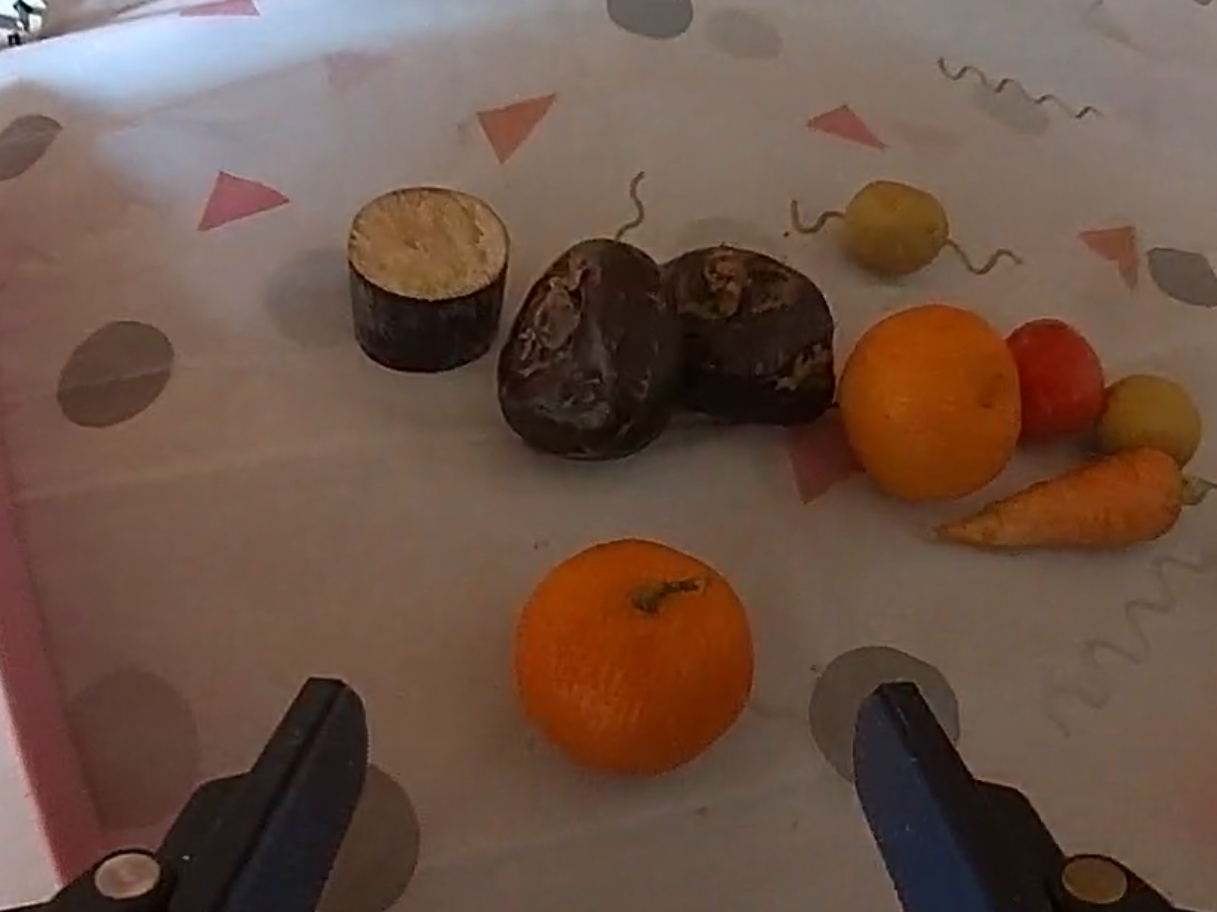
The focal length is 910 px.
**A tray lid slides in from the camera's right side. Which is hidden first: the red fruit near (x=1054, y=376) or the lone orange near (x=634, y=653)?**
the red fruit

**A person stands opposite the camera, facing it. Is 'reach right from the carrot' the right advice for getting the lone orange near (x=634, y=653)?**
yes

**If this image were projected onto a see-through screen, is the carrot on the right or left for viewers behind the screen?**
left

